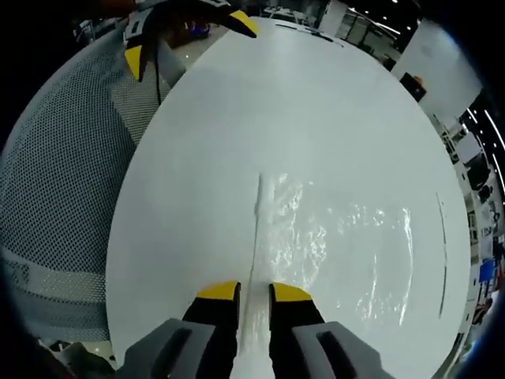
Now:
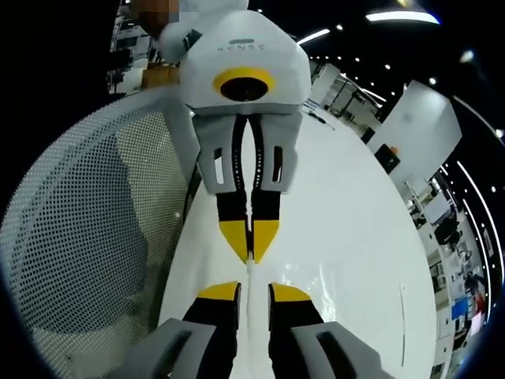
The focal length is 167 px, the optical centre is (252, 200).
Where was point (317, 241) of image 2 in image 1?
[319, 112]
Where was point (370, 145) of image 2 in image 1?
[393, 73]
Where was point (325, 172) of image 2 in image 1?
[329, 69]
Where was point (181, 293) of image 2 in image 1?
[145, 162]
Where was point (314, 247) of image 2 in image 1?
[315, 117]
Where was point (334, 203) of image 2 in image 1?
[342, 90]
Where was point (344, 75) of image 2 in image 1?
[353, 9]
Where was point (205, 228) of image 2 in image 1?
[181, 105]
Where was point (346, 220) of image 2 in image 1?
[359, 107]
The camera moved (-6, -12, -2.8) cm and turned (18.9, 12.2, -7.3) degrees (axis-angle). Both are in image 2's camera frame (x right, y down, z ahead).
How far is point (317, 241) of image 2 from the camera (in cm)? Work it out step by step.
In image 1: (319, 112)
Lens distortion: too large to triangulate
Estimated depth ≈ 29.2 cm
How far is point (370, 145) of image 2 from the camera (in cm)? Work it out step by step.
In image 1: (393, 73)
Lens distortion: too large to triangulate
Estimated depth ≈ 249.2 cm
